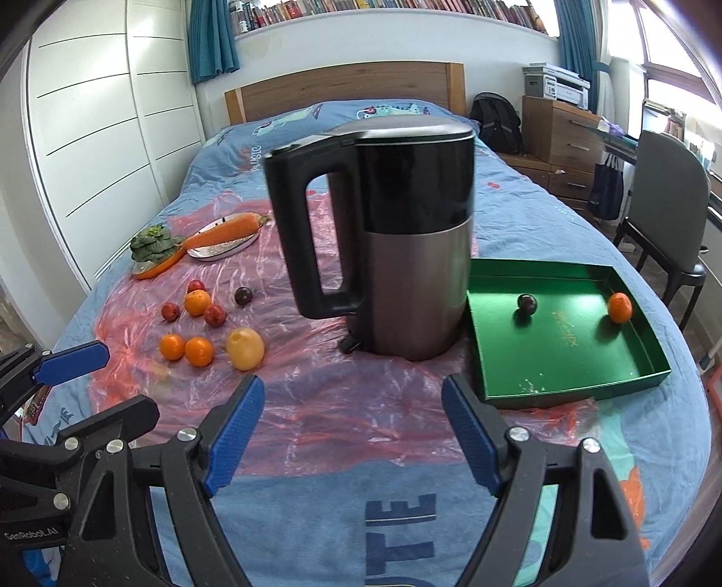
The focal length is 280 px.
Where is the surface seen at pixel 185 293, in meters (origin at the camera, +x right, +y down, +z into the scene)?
(-0.304, -0.018, 0.442)

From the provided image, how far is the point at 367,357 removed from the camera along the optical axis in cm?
29.9

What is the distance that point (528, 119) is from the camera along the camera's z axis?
126.5 centimetres

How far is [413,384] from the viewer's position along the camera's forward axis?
0.864ft

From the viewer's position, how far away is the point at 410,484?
7.70 inches

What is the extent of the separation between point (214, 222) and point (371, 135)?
60.3 cm

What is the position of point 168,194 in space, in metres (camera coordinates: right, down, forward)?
(-1.073, -0.635, 1.272)

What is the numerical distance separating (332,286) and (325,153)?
24.9 cm

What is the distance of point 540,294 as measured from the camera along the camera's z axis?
13.27 inches

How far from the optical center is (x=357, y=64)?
1.24 metres

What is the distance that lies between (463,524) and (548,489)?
83 millimetres

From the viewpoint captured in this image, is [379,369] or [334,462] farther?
[379,369]

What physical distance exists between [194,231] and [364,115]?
38.48 inches

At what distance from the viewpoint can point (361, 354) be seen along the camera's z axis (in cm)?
30.5

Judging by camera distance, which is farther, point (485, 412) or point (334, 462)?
point (334, 462)

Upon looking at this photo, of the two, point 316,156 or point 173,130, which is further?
point 173,130

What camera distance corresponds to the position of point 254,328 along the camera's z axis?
1.172 feet

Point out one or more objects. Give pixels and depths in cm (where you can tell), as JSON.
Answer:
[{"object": "green tray", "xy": [631, 361]}, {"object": "dark plum", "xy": [527, 304], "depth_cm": 30.2}, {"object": "orange", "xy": [620, 307]}]
